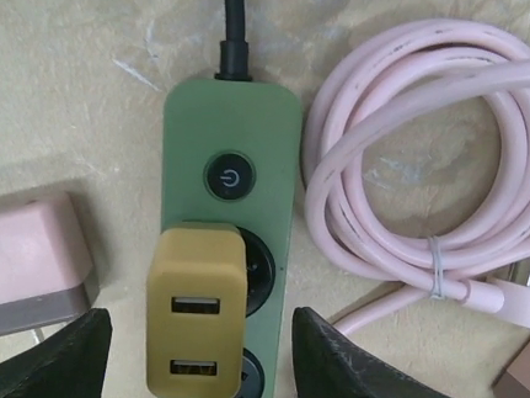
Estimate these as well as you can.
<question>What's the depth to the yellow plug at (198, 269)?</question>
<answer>5 inches.</answer>
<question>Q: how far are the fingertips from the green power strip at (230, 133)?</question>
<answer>2 inches.</answer>
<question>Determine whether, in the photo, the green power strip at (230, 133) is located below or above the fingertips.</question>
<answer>Above.</answer>
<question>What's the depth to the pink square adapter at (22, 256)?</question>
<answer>7 inches.</answer>
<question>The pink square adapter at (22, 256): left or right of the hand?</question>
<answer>Left.</answer>
